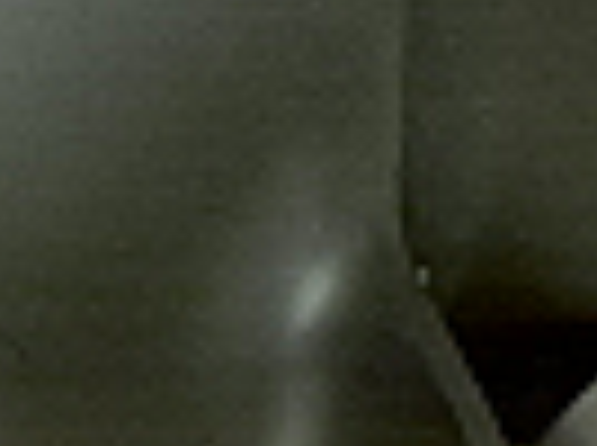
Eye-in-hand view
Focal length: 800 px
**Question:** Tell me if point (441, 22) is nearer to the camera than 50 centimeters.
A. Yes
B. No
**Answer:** A

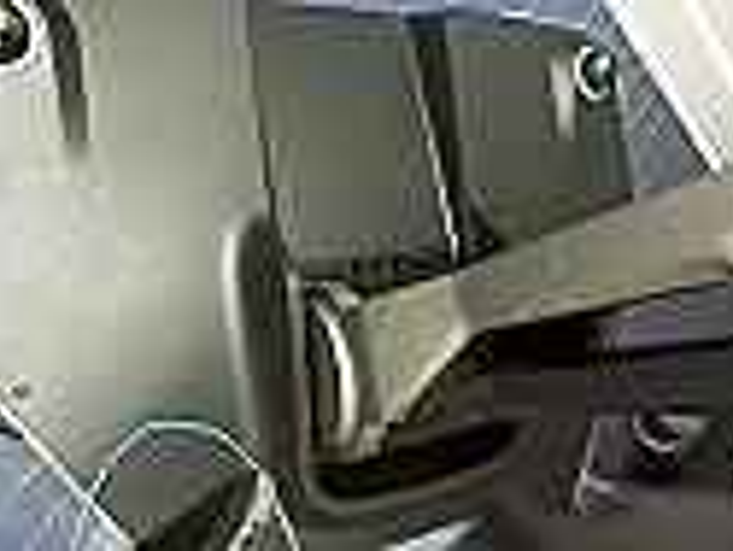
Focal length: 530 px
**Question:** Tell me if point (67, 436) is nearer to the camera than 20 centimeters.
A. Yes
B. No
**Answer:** B

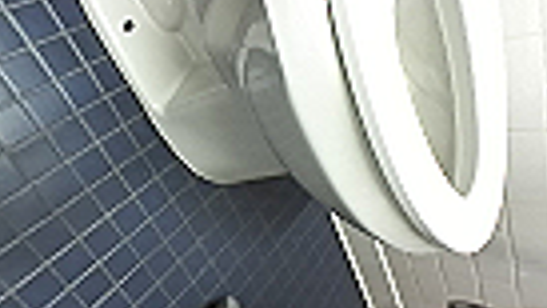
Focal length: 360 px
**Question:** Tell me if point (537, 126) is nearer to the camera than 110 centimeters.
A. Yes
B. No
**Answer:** A

